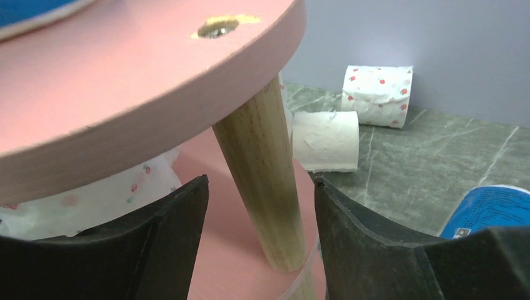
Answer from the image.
If someone wants the gripper to touch the plain white roll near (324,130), which way, right or left, should they move it in the camera's view?
right
Measuring the plain white roll's sideways offset from the gripper along the camera's right-to-left axis, is it negative or positive?
negative
